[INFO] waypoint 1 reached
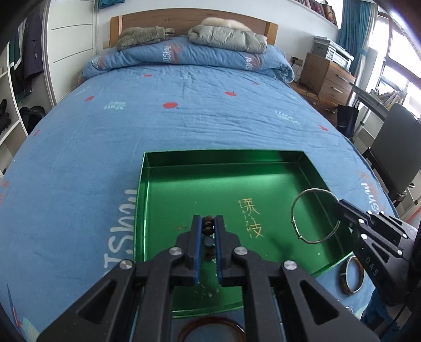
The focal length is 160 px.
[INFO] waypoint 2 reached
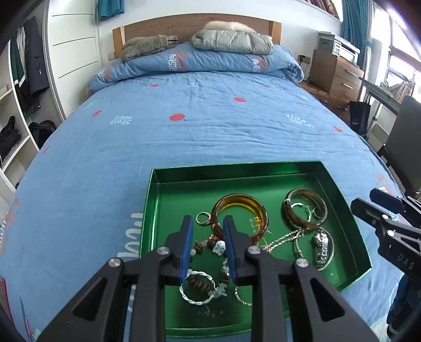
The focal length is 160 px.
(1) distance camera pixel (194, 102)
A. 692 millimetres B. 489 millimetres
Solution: B
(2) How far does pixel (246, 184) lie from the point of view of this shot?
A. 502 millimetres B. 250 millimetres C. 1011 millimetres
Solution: B
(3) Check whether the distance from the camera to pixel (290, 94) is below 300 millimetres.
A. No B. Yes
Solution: A
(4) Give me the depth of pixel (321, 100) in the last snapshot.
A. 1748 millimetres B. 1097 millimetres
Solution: B
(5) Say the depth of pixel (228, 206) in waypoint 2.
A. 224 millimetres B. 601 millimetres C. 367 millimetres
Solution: A
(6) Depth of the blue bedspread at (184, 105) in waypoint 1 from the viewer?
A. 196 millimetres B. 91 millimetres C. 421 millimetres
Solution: C
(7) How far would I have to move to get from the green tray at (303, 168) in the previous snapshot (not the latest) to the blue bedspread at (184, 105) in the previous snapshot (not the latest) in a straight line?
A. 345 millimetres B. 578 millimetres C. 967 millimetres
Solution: A
